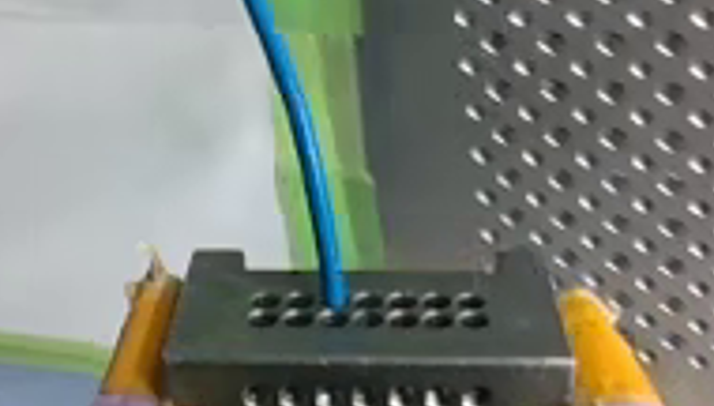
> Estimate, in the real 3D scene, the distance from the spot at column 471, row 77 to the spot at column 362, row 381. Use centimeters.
It comes to 29.8 centimetres.
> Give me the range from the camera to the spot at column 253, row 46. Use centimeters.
Its depth is about 43.3 centimetres.
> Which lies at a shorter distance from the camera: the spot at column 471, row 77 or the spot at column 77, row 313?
It's the spot at column 471, row 77.
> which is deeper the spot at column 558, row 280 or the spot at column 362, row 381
The spot at column 558, row 280 sits farther back.
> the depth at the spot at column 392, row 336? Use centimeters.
About 12.5 centimetres from the camera.
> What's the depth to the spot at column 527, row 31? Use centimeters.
Depth: 39.1 centimetres.
